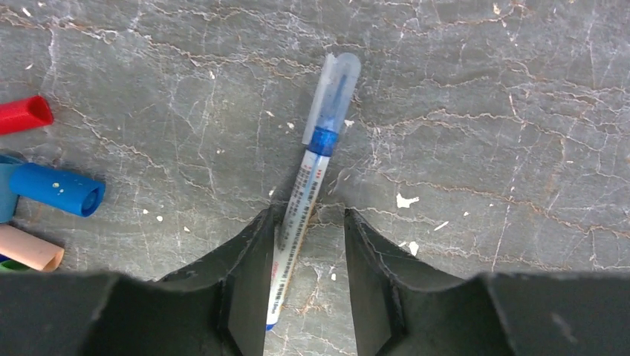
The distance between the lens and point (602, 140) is 0.15 metres.
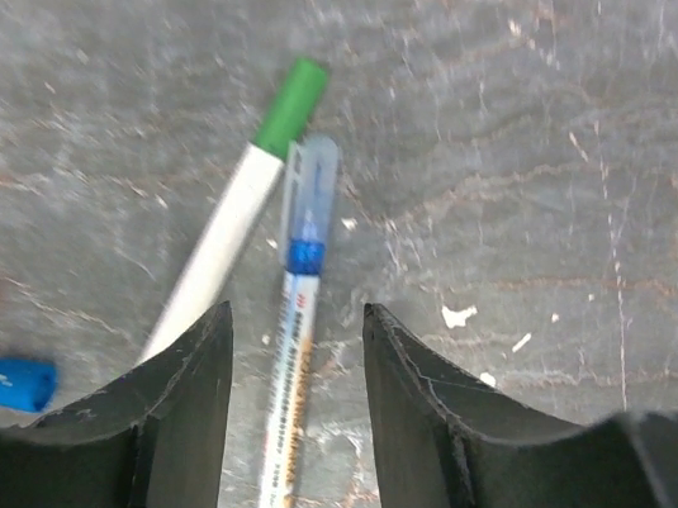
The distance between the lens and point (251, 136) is 0.18 metres.
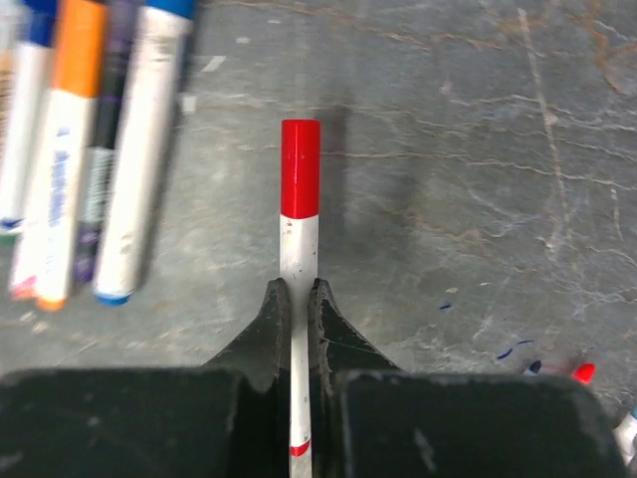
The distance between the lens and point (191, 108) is 0.16 metres.
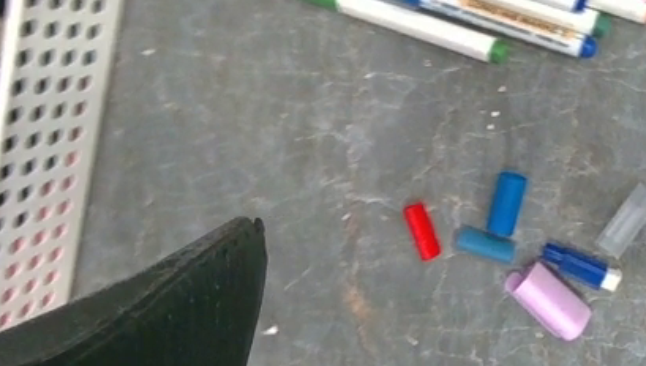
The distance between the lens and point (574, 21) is 0.31 metres.
